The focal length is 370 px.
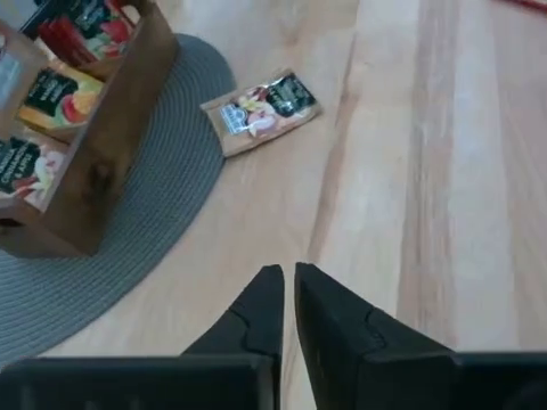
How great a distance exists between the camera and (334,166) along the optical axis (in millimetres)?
227

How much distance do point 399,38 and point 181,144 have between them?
7.08 inches

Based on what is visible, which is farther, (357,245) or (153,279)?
(153,279)

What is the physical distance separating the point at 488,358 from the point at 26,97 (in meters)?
0.318

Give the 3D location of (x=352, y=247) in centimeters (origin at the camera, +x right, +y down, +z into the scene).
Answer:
(4.1, 2.2, 19.4)

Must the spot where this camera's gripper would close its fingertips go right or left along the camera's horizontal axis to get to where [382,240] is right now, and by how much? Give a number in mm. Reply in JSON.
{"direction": "right", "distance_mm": 52}

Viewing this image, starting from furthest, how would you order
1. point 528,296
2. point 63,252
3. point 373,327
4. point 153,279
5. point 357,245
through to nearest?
point 63,252 → point 153,279 → point 357,245 → point 528,296 → point 373,327

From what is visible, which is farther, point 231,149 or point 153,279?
point 231,149

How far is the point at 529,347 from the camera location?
14.8cm

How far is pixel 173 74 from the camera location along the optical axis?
346 millimetres

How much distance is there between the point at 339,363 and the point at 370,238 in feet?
0.431

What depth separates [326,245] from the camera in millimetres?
199

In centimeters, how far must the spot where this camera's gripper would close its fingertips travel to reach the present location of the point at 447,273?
9.9

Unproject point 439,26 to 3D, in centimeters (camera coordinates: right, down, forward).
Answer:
(11.7, -12.7, 26.9)

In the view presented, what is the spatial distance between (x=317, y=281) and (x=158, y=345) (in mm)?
140

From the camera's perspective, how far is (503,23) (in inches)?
9.91

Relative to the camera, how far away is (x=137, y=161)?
28.8cm

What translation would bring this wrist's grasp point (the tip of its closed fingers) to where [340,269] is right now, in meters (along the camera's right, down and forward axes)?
(0.030, 0.013, 0.080)

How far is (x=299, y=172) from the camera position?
234 millimetres

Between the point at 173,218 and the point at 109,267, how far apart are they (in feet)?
0.173

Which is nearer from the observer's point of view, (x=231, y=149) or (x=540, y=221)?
(x=540, y=221)

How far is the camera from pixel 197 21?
0.395 m

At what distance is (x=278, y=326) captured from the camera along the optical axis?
0.227ft

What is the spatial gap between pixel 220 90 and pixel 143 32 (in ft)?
0.294

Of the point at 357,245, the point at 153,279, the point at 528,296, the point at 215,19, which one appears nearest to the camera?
the point at 528,296

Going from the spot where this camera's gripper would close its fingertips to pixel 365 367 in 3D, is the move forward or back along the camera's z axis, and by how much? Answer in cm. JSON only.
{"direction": "back", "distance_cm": 5.2}

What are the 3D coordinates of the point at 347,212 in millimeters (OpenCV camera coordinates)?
(40, 4, 207)
